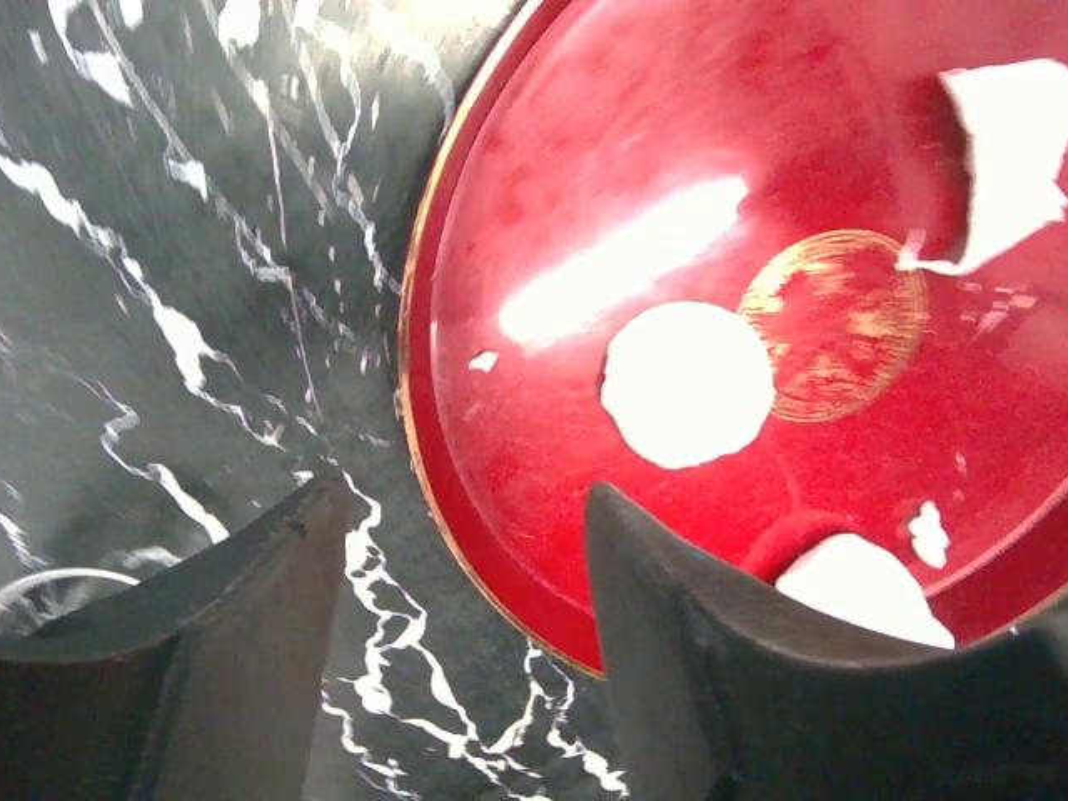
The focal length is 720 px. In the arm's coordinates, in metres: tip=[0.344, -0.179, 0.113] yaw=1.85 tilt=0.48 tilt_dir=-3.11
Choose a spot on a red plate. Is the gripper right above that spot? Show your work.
Red plate: at (690, 159)
Spot straight below the gripper: (430, 355)
Gap right in the picture ≈ 0.083 m
Gap up in the picture ≈ 0.057 m
Picture right, in the arm's axes = (cos(yaw), sin(yaw)) = (cos(1.85), sin(1.85)) = (-0.276, 0.961)
Picture up, in the arm's axes = (-sin(yaw), cos(yaw)) = (-0.961, -0.276)
Move = gap right × picture right + gap up × picture up = 0.083 × (-0.276, 0.961) + 0.057 × (-0.961, -0.276) = (-0.078, 0.064) m
New position = tip + move = (0.344, -0.179) + (-0.078, 0.064) = (0.266, -0.115) m
Distance to move = √((-0.078)² + 0.064²) = 0.101 m
Lined up (within 0.02 m)? 0.101 ≥ 0.02, so no
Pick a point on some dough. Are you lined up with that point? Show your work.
Dough: at (690, 382)
Spot straight below the gripper: (430, 355)
Gap right in the picture ≈ 0.090 m
Gap up in the picture ≈ -0.016 m
Picture right, in the arm's axes = (cos(yaw), sin(yaw)) = (cos(1.85), sin(1.85)) = (-0.276, 0.961)
Picture up, in the arm's axes = (-sin(yaw), cos(yaw)) = (-0.961, -0.276)
Move = gap right × picture right + gap up × picture up = 0.090 × (-0.276, 0.961) + (-0.016) × (-0.961, -0.276) = (-0.009, 0.091) m
New position = tip + move = (0.344, -0.179) + (-0.009, 0.091) = (0.335, -0.088) m
Distance to move = √((-0.009)² + 0.091²) = 0.091 m
Lined up (within 0.02 m)? 0.091 ≥ 0.02, so no
